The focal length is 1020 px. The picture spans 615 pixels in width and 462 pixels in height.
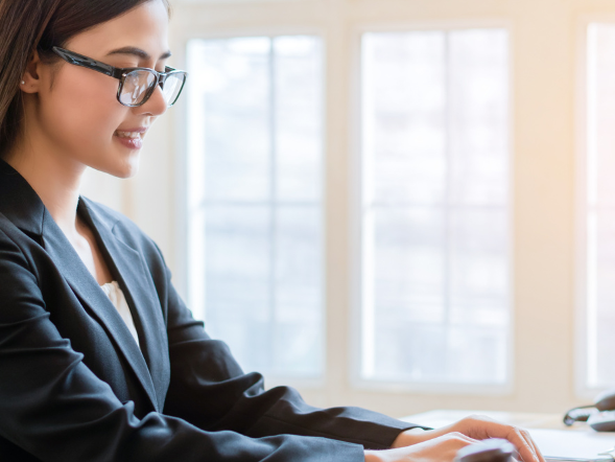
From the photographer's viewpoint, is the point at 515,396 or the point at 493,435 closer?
the point at 493,435

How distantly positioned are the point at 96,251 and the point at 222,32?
274cm

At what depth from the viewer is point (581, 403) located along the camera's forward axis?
143 inches

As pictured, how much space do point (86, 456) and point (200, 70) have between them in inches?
131

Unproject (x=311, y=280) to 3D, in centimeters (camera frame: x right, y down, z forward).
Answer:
(2, 20, 420)

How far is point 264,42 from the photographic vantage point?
4.26m

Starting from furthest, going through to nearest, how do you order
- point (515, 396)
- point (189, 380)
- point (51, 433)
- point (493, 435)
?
point (515, 396)
point (189, 380)
point (493, 435)
point (51, 433)

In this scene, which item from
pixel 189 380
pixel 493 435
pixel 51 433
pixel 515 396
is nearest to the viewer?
pixel 51 433

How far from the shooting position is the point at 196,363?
5.61 feet

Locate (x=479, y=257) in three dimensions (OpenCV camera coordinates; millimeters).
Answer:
(676, 104, 3954)

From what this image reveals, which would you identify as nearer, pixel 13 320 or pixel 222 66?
pixel 13 320

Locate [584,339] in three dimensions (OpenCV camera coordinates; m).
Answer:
(1.04, 0.41, 3.74)

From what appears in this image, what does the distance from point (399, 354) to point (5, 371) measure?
2.99m

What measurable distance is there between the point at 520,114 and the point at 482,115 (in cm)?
19

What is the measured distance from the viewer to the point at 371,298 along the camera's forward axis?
4.13 meters

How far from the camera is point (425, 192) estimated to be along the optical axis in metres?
4.04

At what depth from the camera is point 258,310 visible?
4.29 metres

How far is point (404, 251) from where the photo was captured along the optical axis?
4.08 m

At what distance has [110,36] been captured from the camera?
151 cm

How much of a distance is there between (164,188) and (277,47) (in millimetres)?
761

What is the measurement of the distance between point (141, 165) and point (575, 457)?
308 cm

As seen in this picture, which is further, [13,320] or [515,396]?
[515,396]

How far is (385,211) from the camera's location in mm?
4103
